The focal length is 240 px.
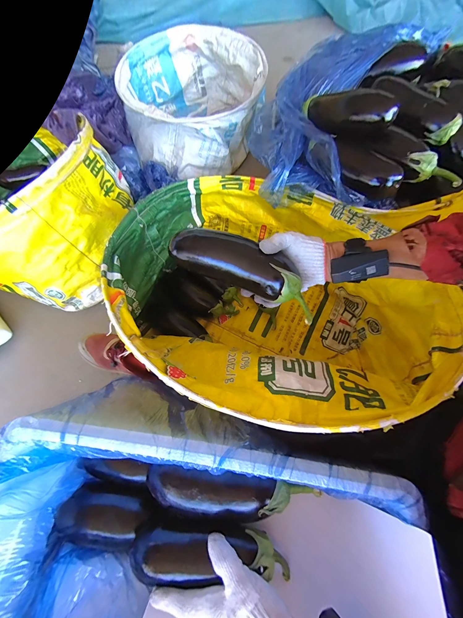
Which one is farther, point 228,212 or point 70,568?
point 228,212

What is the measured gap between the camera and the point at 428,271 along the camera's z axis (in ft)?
0.969

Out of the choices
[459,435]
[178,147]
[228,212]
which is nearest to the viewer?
[459,435]

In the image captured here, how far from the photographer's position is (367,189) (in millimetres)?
474

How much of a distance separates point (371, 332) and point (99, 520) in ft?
2.099

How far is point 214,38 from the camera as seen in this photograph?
34.14 inches

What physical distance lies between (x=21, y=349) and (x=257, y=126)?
917 millimetres

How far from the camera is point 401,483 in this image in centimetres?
27.9

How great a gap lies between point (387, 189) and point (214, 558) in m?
0.641

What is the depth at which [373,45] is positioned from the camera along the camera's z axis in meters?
0.576

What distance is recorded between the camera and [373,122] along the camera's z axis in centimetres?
44.5

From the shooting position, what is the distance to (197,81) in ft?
3.313

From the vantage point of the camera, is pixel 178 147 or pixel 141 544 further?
pixel 178 147

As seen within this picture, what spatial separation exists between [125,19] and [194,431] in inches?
82.02

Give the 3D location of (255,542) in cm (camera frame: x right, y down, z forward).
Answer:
(3.2, 31.2, 31.7)

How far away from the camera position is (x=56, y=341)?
708mm

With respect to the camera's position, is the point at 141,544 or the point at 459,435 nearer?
the point at 459,435

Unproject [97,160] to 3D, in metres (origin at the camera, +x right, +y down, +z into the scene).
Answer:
(-0.349, -0.388, 0.619)

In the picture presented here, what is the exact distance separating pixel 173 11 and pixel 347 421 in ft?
6.674

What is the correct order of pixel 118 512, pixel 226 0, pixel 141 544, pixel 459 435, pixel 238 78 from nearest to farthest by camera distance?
pixel 459 435 → pixel 141 544 → pixel 118 512 → pixel 238 78 → pixel 226 0

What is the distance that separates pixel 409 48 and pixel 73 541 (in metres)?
1.142

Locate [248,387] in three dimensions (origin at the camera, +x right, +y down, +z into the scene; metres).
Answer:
(0.025, 0.114, 0.346)

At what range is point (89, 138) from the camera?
1.905 feet
